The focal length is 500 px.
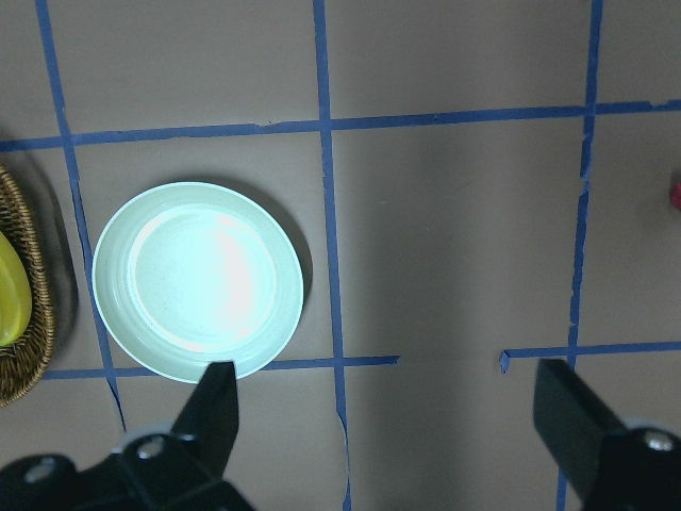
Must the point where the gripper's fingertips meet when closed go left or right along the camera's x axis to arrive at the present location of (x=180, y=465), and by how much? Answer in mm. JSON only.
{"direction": "left", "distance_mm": 43}

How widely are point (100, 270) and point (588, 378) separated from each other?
0.498 metres

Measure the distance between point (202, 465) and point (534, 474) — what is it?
1.765 feet

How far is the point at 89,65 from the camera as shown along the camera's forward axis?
1.435 ft

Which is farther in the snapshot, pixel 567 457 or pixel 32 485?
pixel 567 457

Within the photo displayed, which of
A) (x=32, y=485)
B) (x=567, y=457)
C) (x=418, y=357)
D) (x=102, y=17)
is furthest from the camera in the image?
(x=418, y=357)

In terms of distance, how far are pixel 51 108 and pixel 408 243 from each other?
1.144ft

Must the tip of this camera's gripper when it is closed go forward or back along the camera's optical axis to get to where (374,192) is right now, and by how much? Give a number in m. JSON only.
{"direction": "forward", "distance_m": 0.307}

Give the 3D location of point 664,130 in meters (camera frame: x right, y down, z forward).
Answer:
(0.288, -0.112, 0.452)

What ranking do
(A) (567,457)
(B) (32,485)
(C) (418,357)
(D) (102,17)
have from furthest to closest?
(C) (418,357), (D) (102,17), (A) (567,457), (B) (32,485)

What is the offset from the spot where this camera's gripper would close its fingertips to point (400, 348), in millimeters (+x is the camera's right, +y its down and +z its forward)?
(41, 59, 349)

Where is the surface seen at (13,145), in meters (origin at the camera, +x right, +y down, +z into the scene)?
(-0.309, -0.100, 0.455)

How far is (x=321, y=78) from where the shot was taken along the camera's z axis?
44.0 centimetres

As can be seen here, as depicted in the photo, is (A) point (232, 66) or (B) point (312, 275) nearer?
(A) point (232, 66)

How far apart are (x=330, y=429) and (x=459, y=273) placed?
0.217 metres

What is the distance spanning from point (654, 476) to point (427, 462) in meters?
0.495

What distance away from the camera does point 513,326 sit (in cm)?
50.2

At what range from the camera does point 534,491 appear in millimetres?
554

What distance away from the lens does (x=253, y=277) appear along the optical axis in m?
0.482

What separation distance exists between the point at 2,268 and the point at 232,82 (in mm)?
265

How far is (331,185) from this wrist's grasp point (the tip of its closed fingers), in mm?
324

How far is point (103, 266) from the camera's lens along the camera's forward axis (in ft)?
1.526

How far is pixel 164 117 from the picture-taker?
1.474 ft

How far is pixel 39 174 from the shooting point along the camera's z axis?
0.462m

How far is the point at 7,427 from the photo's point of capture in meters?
0.534

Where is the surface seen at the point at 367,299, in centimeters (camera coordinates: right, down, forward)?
(1.8, 4.6, 49.4)

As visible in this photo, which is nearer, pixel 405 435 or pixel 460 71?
pixel 460 71
